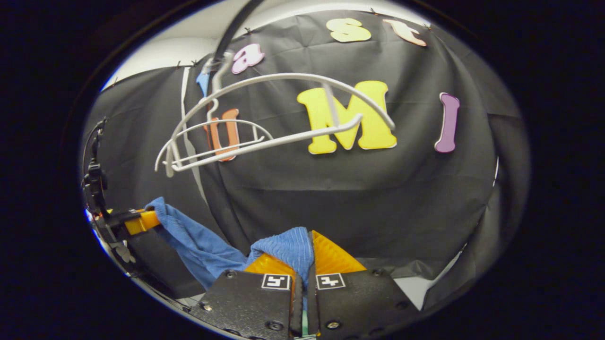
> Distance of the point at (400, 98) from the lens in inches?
Roughly 16.2 inches
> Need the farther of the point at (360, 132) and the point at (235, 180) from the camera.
The point at (235, 180)
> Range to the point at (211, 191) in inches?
Roughly 35.7 inches
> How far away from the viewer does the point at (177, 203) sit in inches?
Roughly 26.3 inches
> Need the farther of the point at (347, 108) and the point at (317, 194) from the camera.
The point at (317, 194)
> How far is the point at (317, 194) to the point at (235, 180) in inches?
Roughly 18.7 inches
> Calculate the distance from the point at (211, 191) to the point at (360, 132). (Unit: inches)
Roughly 38.9 inches
